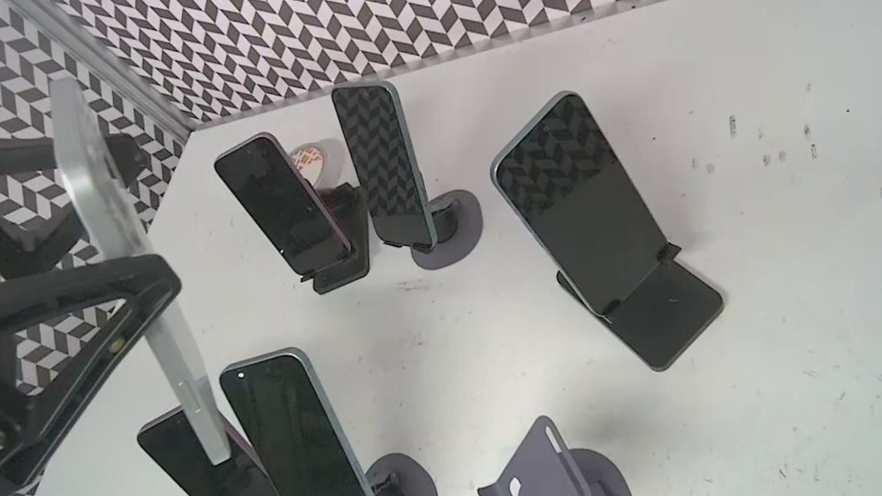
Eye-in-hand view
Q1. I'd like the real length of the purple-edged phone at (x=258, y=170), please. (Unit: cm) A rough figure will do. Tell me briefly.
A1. 15 centimeters.

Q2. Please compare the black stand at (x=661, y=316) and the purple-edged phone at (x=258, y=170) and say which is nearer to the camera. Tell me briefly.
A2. The nearer one is the black stand.

